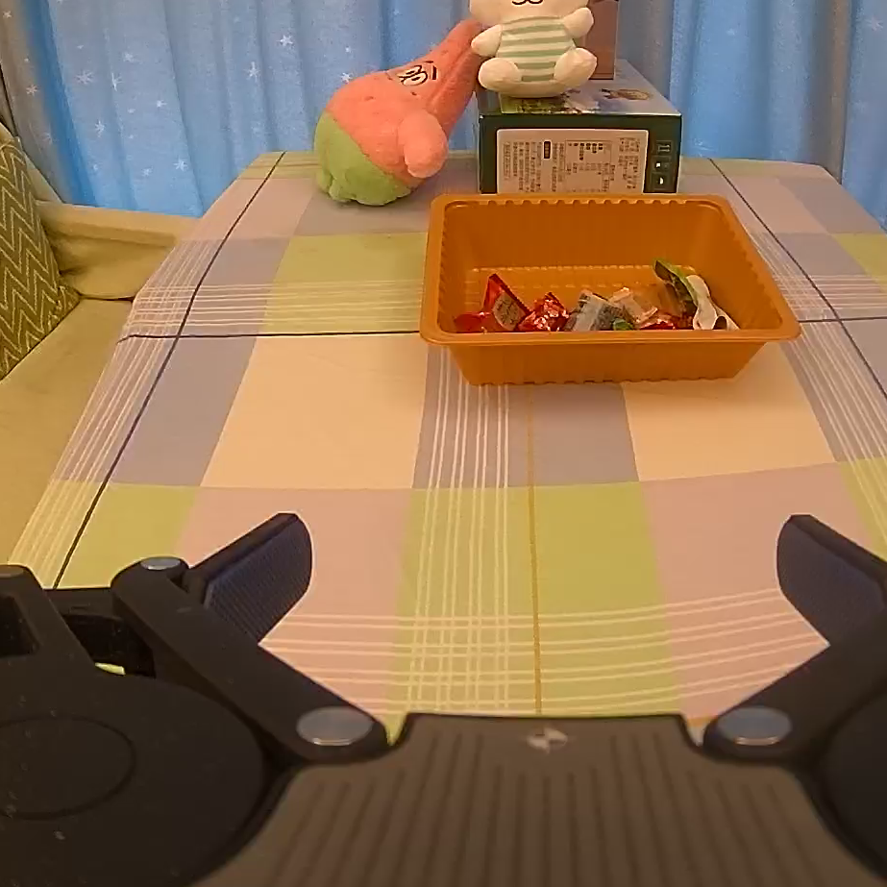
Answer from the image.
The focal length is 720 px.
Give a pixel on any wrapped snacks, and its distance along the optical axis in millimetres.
(594, 311), 578 mm

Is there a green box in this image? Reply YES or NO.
YES

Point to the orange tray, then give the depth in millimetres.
(608, 364), 523 mm

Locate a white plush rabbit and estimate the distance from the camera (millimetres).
(531, 18), 661 mm

